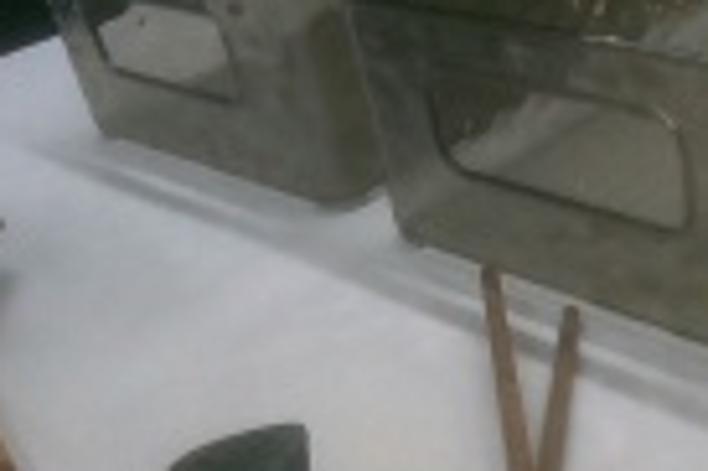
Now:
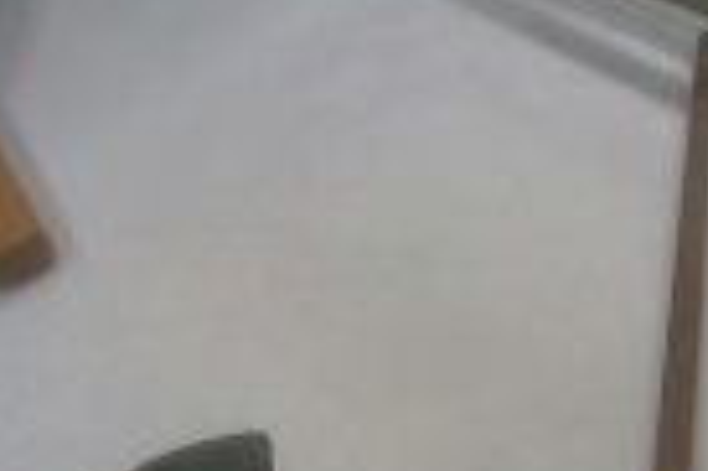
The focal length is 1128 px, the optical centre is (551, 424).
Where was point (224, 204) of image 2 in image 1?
[168, 441]
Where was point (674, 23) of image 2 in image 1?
[544, 301]
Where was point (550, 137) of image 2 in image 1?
[441, 384]
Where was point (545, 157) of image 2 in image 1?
[436, 399]
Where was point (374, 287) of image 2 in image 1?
out of view
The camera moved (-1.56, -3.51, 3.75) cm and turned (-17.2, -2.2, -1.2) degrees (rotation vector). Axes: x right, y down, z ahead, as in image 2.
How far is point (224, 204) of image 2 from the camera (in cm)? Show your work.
In image 1: (168, 441)
Lens distortion: small
With the camera's turn undone = (168, 441) rotated by (17.2, 2.2, 1.2) degrees = (204, 87)
Disparity in y = 87 − 204 = -117 px
Pixels from centre = 87 − 424 = -337 px
Depth = (focal length × move down − pixels from centre × move ahead) ÷ disparity = (1128 × (-3.51) − (-337) × 3.75) ÷ (-117) = (-3959.28 − (-1263.75)) ÷ (-117) = -2695.53 ÷ (-117) = 23.0 cm
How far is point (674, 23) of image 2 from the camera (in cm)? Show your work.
In image 1: (544, 301)
Lens distortion: small
With the camera's turn undone = (544, 301) rotated by (17.2, 2.2, 1.2) degrees = (595, -65)
Disparity in y = -65 − 23 = -88 px
Pixels from centre = -65 − 424 = -489 px
Depth = (focal length × move down − pixels from centre × move ahead) ÷ disparity = (1128 × (-3.51) − (-489) × 3.75) ÷ (-88) = (-3959.28 − (-1833.75)) ÷ (-88) = -2125.53 ÷ (-88) = 24.2 cm
